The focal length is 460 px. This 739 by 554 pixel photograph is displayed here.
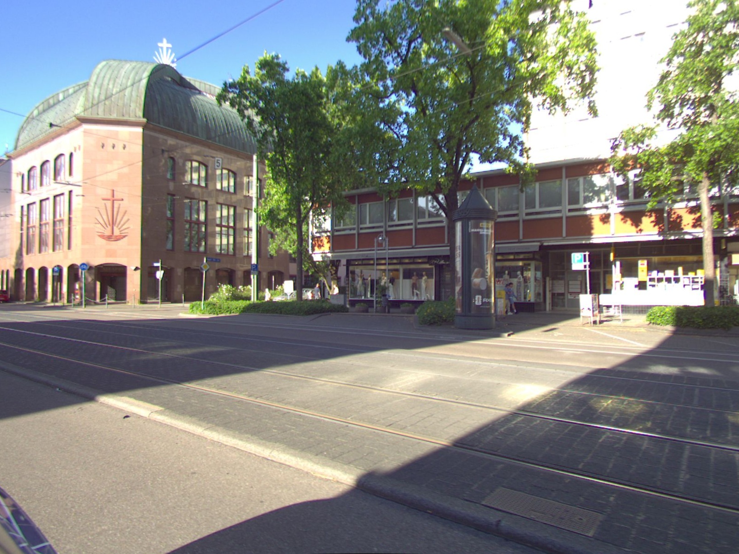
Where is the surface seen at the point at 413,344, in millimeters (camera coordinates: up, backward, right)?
(-1793, -12666, 1199)

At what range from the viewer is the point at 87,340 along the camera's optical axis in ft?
40.8

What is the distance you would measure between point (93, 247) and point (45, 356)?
36347 mm

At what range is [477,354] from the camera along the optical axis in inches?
416

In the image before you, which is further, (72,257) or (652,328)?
(72,257)

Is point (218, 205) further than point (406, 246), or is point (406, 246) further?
point (218, 205)

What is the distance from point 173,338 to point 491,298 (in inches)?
429

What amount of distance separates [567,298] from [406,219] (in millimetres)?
11484

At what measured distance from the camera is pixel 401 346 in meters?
11.9

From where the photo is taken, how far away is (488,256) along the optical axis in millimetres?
17081

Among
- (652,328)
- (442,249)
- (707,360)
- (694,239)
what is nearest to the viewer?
(707,360)

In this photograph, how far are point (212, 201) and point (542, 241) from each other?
116 ft

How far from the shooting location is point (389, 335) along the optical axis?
51.2ft

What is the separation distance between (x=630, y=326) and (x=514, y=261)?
35.9 feet

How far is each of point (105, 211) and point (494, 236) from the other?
37.1m

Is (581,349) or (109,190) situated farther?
(109,190)

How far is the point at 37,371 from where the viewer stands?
7.50m

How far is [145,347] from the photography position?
10.8m

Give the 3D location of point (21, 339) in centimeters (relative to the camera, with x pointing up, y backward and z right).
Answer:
(-166, -1262, -951)

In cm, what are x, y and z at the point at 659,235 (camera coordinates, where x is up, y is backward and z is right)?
(194, -2197, 1383)

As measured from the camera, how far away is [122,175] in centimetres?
4152

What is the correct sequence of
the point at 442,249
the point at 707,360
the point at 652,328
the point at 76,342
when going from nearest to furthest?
the point at 707,360
the point at 76,342
the point at 652,328
the point at 442,249

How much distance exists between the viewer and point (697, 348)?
12.8 m
